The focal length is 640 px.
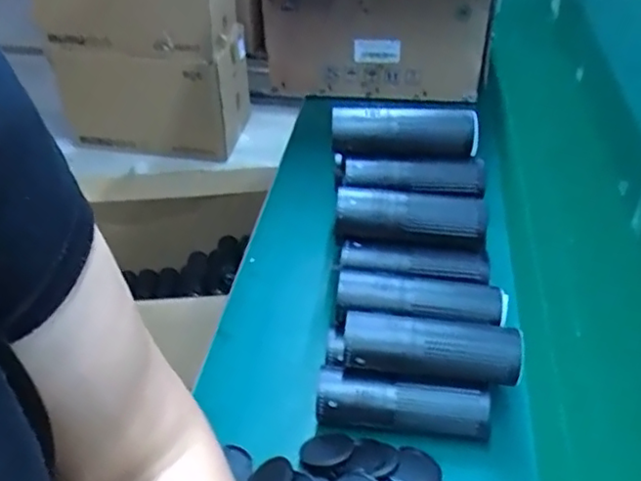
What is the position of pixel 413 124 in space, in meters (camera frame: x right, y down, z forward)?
(0.108, -0.134, 0.738)

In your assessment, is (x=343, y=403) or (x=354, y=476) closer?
(x=354, y=476)

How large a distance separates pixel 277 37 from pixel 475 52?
0.348m

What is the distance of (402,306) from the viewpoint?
636 millimetres

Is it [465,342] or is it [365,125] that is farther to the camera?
[365,125]

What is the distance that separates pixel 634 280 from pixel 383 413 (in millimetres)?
1223

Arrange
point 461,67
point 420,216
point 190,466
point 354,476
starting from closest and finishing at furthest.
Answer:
point 190,466 → point 354,476 → point 420,216 → point 461,67

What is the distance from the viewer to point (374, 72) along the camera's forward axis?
3.834ft

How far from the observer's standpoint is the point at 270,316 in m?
0.767

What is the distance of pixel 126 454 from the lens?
29.8 centimetres

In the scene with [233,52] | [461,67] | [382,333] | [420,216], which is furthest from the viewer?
[233,52]

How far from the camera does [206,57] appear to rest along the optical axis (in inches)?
85.69

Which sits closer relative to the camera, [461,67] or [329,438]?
[329,438]

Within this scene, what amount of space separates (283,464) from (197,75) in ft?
6.050

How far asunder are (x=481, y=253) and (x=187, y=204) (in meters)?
1.072

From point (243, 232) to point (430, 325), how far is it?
102.5 centimetres

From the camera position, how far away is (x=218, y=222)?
1.607 meters

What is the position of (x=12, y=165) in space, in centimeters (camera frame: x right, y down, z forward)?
(-10.7, -2.6, 21.9)

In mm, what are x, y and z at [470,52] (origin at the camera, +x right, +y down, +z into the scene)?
(255, -320, 1090)

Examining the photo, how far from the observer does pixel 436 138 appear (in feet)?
2.466

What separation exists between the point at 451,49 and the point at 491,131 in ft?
0.527

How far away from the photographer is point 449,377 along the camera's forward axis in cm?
60.7

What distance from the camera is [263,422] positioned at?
2.197ft
